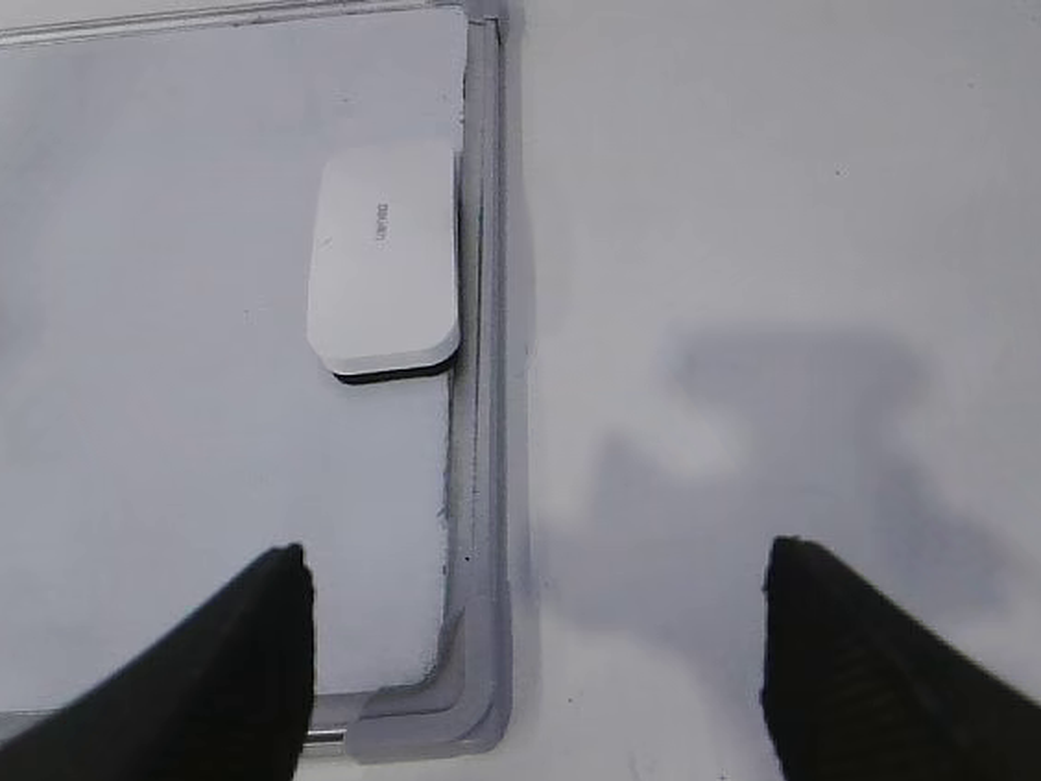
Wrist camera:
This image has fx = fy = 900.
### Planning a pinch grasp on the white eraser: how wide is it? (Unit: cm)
6.0 centimeters

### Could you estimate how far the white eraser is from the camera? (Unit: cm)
39.0 centimeters

